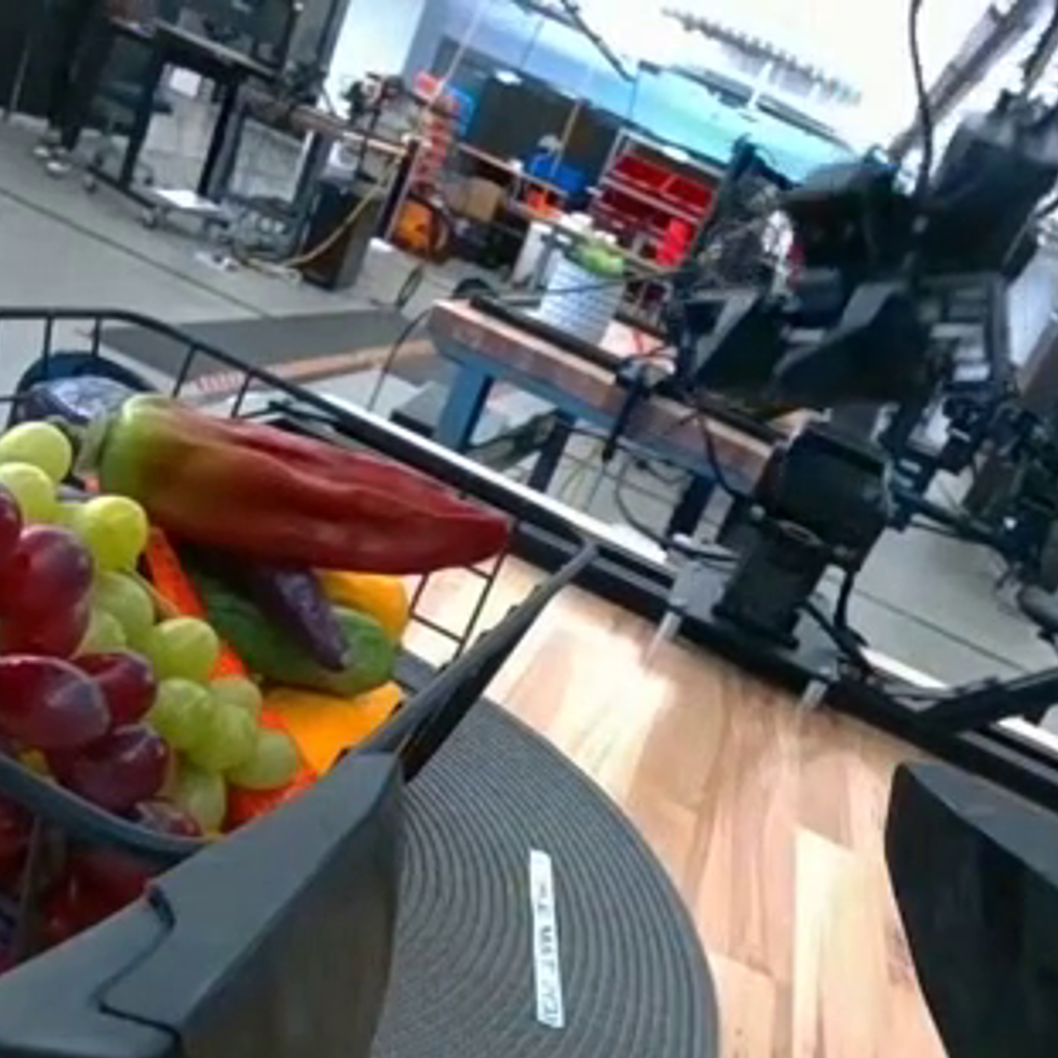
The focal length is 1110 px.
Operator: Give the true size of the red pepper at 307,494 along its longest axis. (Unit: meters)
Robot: 0.126
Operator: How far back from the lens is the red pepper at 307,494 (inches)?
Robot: 13.4
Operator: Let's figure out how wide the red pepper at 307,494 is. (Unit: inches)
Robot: 1.7
